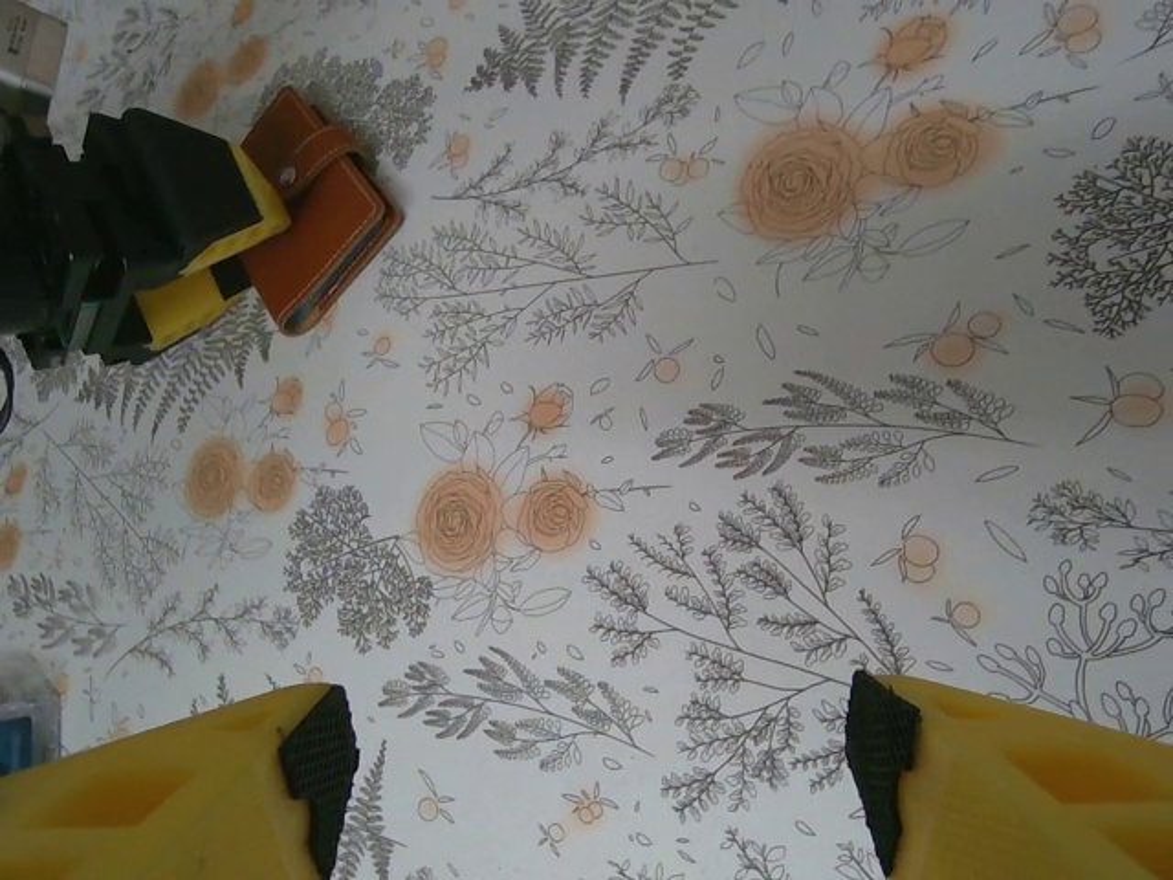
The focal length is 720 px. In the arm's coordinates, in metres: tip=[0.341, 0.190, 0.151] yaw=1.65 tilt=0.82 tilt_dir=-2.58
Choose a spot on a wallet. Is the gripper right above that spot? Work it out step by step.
Wallet: pixel (303, 266)
Going straight down, the gripper lands at: (802, 665)
Offset right in the picture ≈ -0.198 m
Offset up in the picture ≈ 0.170 m
Picture right, in the arm's axes = (cos(yaw), sin(yaw)) = (cos(1.65), sin(1.65)) = (-0.079, 0.997)
Picture up, in the arm's axes = (-sin(yaw), cos(yaw)) = (-0.997, -0.079)
Move = offset right * picture right + offset up * picture up = -0.198 * (-0.079, 0.997) + 0.170 * (-0.997, -0.079) = (-0.154, -0.211) m
New position = tip + move = (0.341, 0.190) + (-0.154, -0.211) = (0.187, -0.021) m
Length of the move = sqrt((-0.154)^2 + (-0.211)^2) = 0.261 m
Lined up (within 0.02 m)? 0.261 >= 0.02, so no
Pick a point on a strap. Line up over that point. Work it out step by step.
Strap: pixel (332, 142)
Going straight down, the gripper lands at: (802, 665)
Offset right in the picture ≈ -0.183 m
Offset up in the picture ≈ 0.227 m
Picture right, in the arm's axes = (cos(yaw), sin(yaw)) = (cos(1.65), sin(1.65)) = (-0.079, 0.997)
Picture up, in the arm's axes = (-sin(yaw), cos(yaw)) = (-0.997, -0.079)
Move = offset right * picture right + offset up * picture up = -0.183 * (-0.079, 0.997) + 0.227 * (-0.997, -0.079) = (-0.212, -0.200) m
New position = tip + move = (0.341, 0.190) + (-0.212, -0.200) = (0.129, -0.010) m
Length of the move = sqrt((-0.212)^2 + (-0.200)^2) = 0.291 m
Lined up before the move (within 0.02 m)? 0.291 >= 0.02, so no
